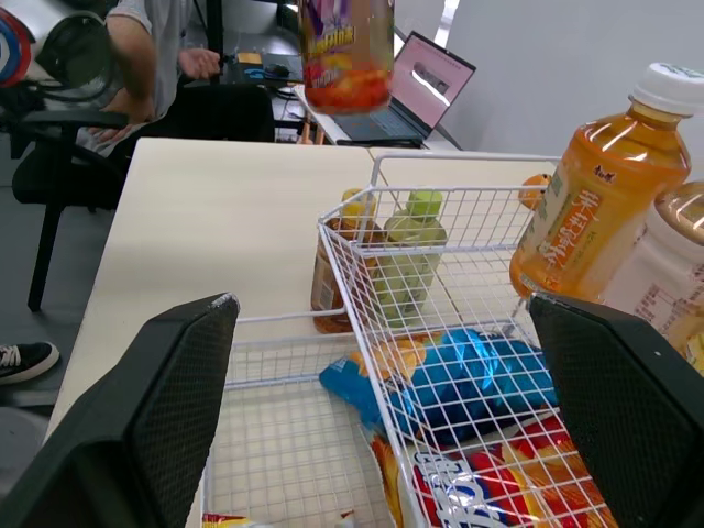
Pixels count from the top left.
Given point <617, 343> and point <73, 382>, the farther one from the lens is point <73, 382>.
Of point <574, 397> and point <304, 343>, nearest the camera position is point <574, 397>.
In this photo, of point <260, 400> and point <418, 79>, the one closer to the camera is point <260, 400>.
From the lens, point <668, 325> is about 18.6 cm away.
